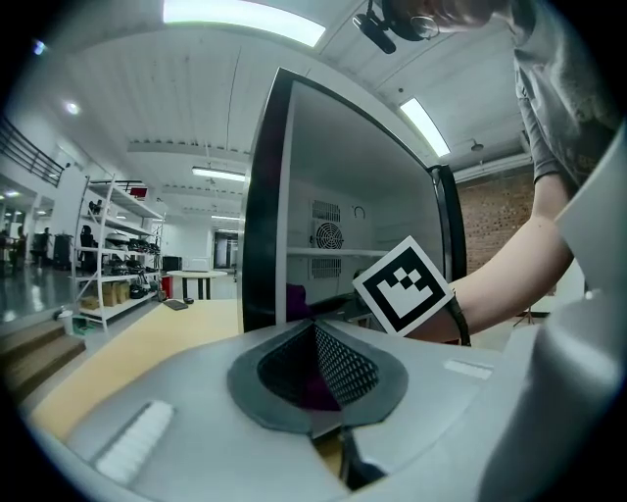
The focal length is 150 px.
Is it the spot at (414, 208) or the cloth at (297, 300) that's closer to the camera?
the cloth at (297, 300)

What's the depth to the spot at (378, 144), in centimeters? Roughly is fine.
22 centimeters

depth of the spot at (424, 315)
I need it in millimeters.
97 millimeters

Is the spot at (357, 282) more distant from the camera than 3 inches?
yes

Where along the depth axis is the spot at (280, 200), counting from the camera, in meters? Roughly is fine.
0.10 meters

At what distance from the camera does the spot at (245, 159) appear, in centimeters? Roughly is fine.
227 centimeters

